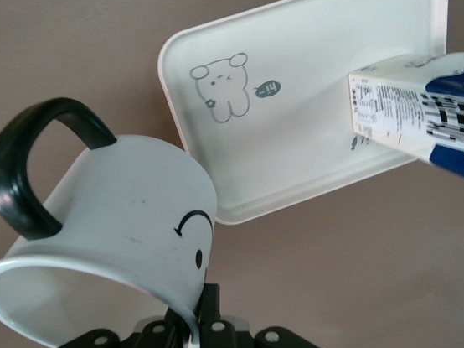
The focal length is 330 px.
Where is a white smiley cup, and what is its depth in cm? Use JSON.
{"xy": [111, 253], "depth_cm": 10.8}
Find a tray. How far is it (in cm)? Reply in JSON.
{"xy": [253, 80], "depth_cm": 33.5}
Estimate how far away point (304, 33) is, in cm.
32.7
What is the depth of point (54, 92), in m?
0.305
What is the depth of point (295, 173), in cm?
38.9
